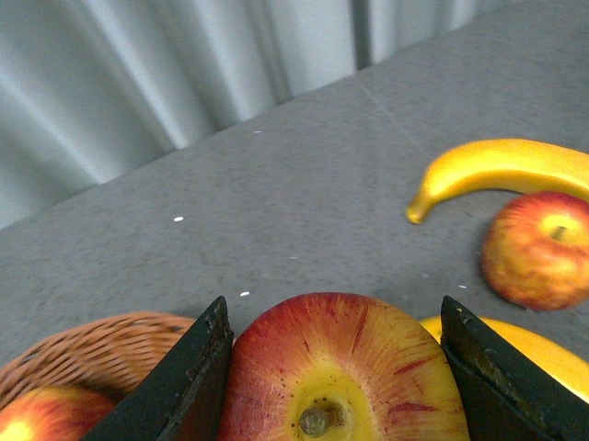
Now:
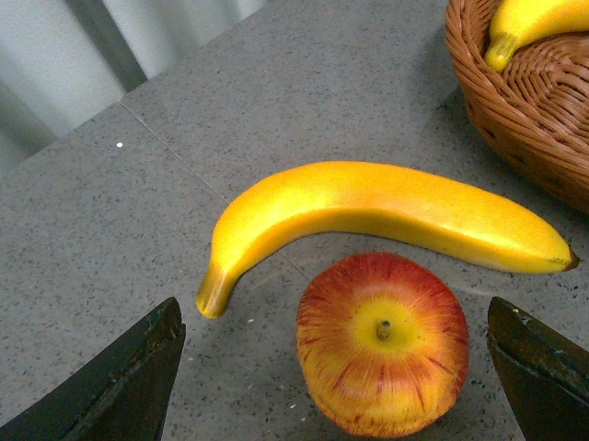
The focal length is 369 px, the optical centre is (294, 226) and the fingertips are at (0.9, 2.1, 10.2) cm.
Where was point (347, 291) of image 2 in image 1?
[539, 206]
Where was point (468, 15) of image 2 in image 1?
out of view
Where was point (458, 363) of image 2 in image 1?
out of view
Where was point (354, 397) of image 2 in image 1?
[535, 258]
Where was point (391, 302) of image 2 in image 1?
[569, 218]
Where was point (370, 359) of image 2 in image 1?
[549, 242]
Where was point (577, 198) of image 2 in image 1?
out of view
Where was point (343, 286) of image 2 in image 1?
[537, 203]
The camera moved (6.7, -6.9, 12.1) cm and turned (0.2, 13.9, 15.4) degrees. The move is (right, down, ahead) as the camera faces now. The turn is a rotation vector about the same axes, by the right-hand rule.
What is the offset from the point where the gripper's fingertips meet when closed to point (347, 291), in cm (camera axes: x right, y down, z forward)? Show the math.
Same point in image 1: (539, 206)
Lens distortion: small
Without the rotation = (539, 206) rotated by (-0.2, -13.9, -15.4) degrees = (415, 164)
Disparity in y = 164 − 291 = -127 px
Pixels from centre = 164 − 226 = -62 px
Depth = (focal length × move down − pixels from centre × move ahead) ÷ disparity = (369 × (-6.9) − (-62) × 12.1) ÷ (-127) = (-2546.1 − (-750.2)) ÷ (-127) = -1795.9 ÷ (-127) = 14.1 cm
Right of the camera = (x − centre x) × depth ÷ focal length = (347 − 294) × 14.1 ÷ 369 = 2.0 cm
Down from the camera = (y − centre y) × depth ÷ focal length = (291 − 226) × 14.1 ÷ 369 = 2.5 cm
Offset = (right, down, depth) − fingertips = (2.0, 2.5, 14.1) − (0.9, 2.1, 10.2) = (1.1, 0.4, 3.9) cm
Between the fingers? no
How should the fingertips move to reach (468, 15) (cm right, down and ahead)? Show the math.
Same point in image 1: out of view, so can't triangulate
Depth ≈ 22.7 cm
Right of the camera ≈ 10.9 cm
Down from the camera ≈ -13.2 cm
Offset = (right, down, depth) − fingertips = (10.9, -13.2, 22.7) − (0.9, 2.1, 10.2) = (10.0, -15.3, 12.5) cm
Between the fingers? no
